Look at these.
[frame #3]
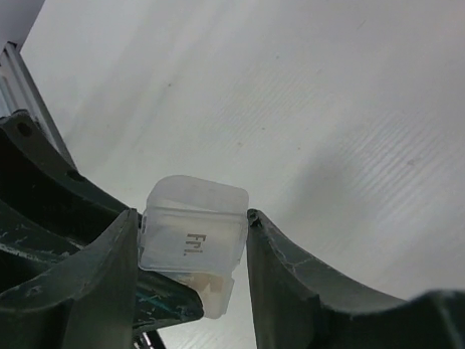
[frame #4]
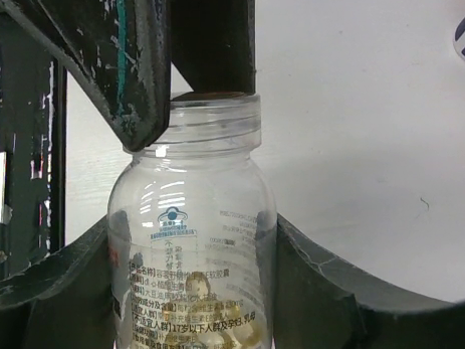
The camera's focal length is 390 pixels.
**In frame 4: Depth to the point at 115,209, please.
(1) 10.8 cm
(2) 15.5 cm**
(1)

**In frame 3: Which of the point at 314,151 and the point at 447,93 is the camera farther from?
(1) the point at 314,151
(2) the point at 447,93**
(1)

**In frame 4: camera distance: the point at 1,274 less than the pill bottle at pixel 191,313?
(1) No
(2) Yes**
(1)

